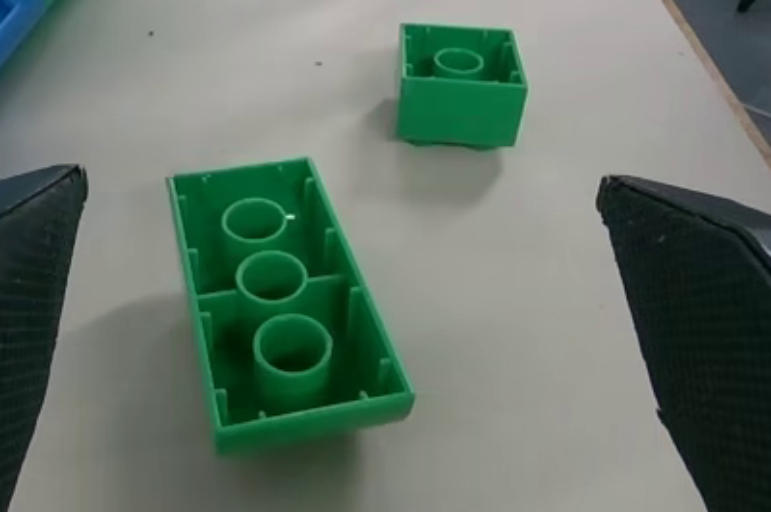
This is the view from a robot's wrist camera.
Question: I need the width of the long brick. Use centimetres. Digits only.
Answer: 2.9

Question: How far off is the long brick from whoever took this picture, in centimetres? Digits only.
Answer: 12.6

